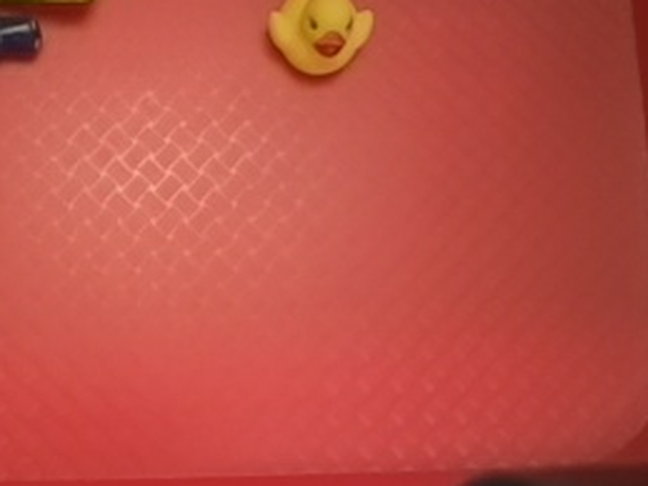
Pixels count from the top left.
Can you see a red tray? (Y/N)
Y
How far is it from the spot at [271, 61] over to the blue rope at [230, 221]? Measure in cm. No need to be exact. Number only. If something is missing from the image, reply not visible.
not visible
